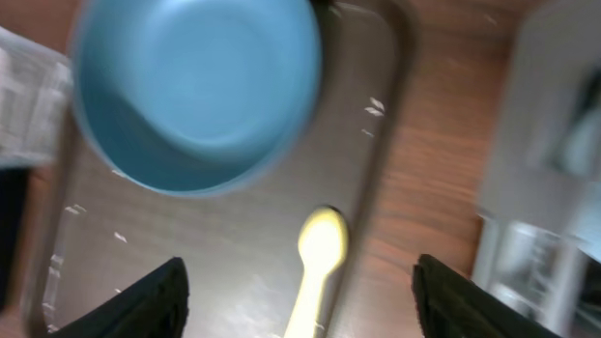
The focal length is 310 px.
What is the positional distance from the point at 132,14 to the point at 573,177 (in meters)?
0.33

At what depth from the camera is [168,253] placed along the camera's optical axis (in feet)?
0.96

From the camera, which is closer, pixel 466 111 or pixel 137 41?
pixel 466 111

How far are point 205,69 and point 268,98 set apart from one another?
0.07 metres

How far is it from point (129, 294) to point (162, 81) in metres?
0.26

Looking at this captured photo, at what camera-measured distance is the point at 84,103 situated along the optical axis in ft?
0.83

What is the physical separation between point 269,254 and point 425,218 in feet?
0.45

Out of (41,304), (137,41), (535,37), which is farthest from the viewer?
(41,304)

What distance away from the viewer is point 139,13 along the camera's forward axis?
0.876 ft

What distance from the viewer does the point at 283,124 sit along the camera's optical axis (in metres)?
0.25

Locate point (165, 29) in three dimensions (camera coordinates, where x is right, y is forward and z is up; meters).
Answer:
(-0.123, 0.282, 0.128)

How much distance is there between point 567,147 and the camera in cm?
17.9

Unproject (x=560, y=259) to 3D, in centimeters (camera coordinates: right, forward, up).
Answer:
(12.9, 15.6, -4.5)

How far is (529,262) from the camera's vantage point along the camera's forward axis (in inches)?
7.39

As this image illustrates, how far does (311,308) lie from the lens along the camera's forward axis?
27.3 centimetres

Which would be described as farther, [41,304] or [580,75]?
[41,304]

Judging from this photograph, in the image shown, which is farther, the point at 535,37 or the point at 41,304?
the point at 41,304

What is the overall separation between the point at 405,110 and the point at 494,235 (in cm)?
11.4

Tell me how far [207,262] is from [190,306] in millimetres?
47

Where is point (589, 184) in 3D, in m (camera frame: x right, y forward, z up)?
(0.140, 0.153, -0.008)

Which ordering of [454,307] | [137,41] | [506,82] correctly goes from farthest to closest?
[137,41]
[506,82]
[454,307]

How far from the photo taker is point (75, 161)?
30.5 cm

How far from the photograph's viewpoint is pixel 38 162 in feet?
0.96
